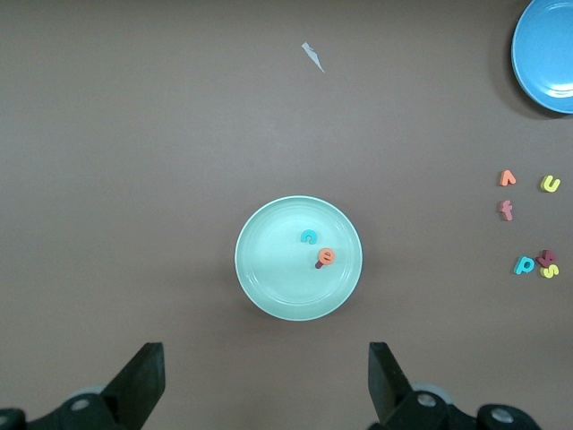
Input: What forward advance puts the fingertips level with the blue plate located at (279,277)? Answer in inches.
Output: The gripper's remaining advance to be level with the blue plate located at (279,277) is 15.4 in.
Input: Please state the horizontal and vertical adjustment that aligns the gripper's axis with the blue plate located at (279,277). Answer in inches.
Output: To line the gripper up with the blue plate located at (279,277) in its own frame, it should move 0.2 in left and 2.6 in down.
